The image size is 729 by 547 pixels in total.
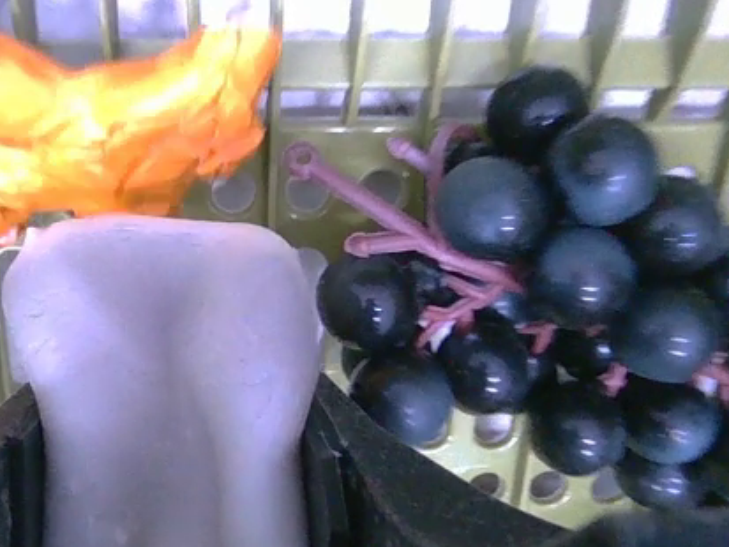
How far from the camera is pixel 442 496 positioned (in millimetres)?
84

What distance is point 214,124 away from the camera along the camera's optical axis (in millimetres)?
130

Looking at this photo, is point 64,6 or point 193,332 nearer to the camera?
point 193,332

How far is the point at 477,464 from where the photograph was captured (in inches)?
7.76

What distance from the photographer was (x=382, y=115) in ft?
0.529

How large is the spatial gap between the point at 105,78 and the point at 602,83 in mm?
98

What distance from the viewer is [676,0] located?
0.163m

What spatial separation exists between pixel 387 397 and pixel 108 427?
0.054 metres

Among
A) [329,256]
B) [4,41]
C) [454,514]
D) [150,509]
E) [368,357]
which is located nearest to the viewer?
[454,514]

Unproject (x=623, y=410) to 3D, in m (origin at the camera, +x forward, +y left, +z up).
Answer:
(0.164, -0.050, -0.027)

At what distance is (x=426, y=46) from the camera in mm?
157

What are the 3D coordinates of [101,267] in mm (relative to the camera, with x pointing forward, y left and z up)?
(105, 38, 1)

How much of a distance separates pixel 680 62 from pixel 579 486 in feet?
0.339

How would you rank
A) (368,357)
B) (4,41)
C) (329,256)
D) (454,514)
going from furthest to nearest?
(329,256) → (368,357) → (4,41) → (454,514)

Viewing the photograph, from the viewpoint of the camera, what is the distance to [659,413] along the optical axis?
0.161 metres

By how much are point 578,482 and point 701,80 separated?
99 millimetres

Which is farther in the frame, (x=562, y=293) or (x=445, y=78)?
(x=445, y=78)

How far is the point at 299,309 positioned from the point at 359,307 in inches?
1.15

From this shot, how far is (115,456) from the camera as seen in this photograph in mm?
99

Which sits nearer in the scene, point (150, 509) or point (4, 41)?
point (150, 509)

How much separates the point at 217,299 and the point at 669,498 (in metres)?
0.116

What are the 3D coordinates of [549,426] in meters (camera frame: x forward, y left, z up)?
(0.160, -0.035, -0.030)

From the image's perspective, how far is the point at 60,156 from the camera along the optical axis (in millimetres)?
126
